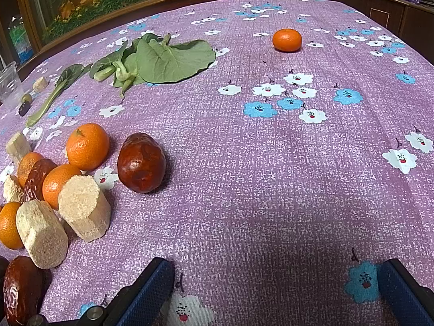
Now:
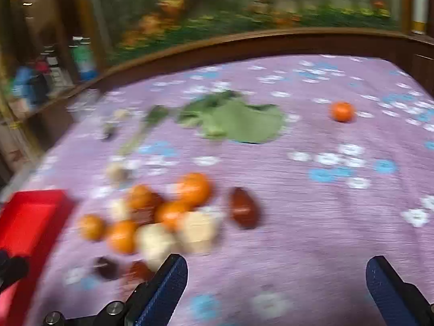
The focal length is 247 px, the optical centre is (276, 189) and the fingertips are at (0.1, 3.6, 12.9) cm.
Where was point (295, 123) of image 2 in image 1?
[227, 56]
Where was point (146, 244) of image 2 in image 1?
[21, 231]
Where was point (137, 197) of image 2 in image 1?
[23, 169]
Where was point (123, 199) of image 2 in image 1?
[10, 175]
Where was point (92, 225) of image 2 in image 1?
out of view
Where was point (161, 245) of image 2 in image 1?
[35, 230]
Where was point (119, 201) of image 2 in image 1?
[7, 177]
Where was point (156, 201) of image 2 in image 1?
[44, 170]
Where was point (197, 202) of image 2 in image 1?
[87, 163]
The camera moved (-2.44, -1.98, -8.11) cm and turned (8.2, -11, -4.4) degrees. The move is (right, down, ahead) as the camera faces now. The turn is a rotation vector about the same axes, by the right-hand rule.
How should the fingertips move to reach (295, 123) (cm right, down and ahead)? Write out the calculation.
In image 1: (227, 56)
Lens distortion: too large to triangulate
Estimated depth ≈ 35.9 cm
Right of the camera ≈ 2.9 cm
Down from the camera ≈ -9.8 cm
Offset = (right, down, depth) - fingertips = (2.9, -9.8, 35.9) - (0.1, 3.6, 12.9) = (2.8, -13.4, 23.0) cm
If I closed now, would that point be between the fingertips? no
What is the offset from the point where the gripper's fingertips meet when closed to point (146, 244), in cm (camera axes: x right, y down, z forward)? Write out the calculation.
In image 1: (21, 231)
Lens distortion: too large to triangulate
Estimated depth ≈ 19.2 cm
Right of the camera ≈ -11.4 cm
Down from the camera ≈ 4.9 cm
Offset = (right, down, depth) - fingertips = (-11.4, 4.9, 19.2) - (0.1, 3.6, 12.9) = (-11.5, 1.3, 6.3) cm
If I closed now, would that point be between the fingertips? no
